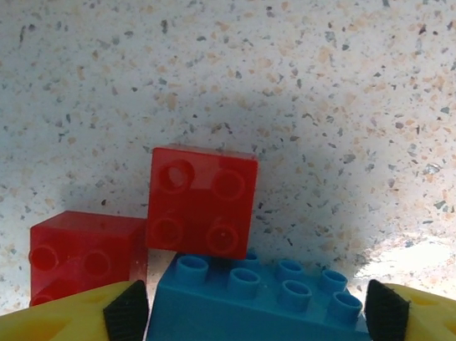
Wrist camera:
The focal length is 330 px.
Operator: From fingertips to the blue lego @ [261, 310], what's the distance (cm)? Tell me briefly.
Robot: The gap between the jaw tips and the blue lego @ [261, 310] is about 0.4 centimetres.
